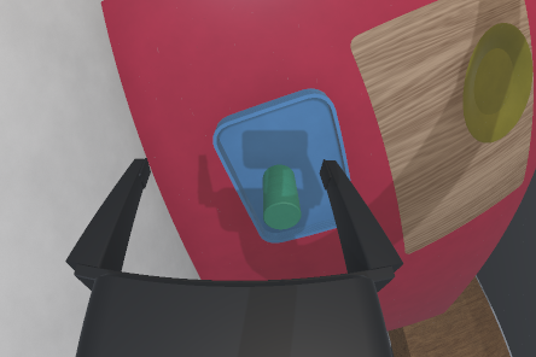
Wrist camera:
> Measure the gap from the fingertips to the plate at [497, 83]. Report lengths in metres. Tell me briefly.
0.411 metres, roughly.
> Is the cylinder left or right of the robot hand? Tell me briefly.
Right, judging by the image.
> how far in front of the tool tip is the cylinder, along the approach
Report lengths in metres. Tell me briefly.
0.065 metres forward.
> Along the tool's pointing axis, how far past the tip is the tray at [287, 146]? Report lengths in metres. Tell me briefly.
0.135 metres forward.
